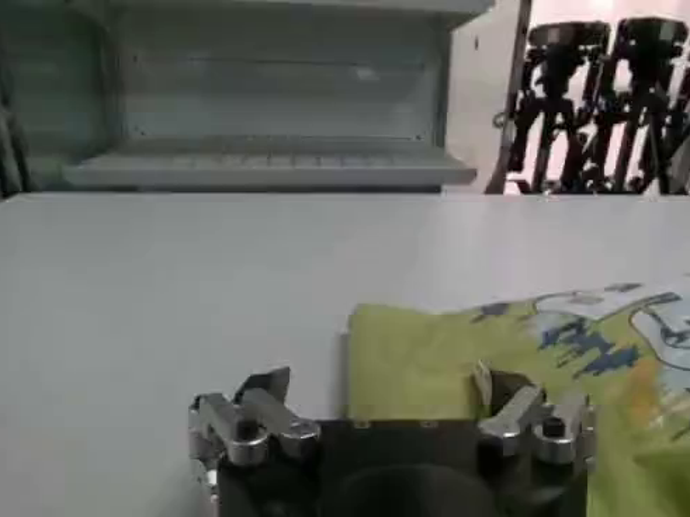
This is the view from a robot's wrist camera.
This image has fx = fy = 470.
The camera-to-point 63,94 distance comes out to one hundred two centimetres.
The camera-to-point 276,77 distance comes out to one hundred twenty-nine centimetres.
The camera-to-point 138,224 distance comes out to forty-eight centimetres.
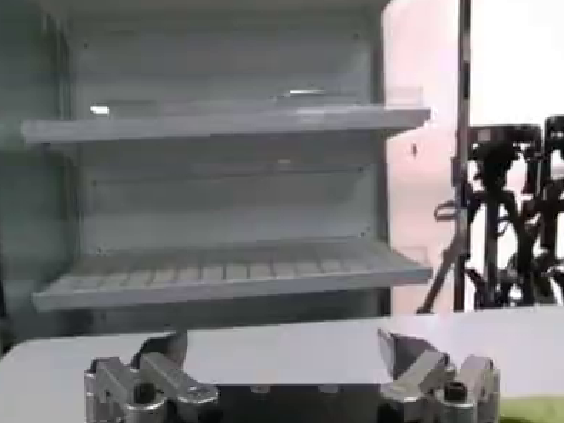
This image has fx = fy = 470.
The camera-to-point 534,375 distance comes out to forty-seven centimetres.
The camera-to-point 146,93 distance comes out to one hundred thirty-five centimetres.
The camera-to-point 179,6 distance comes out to one hundred twenty-two centimetres.
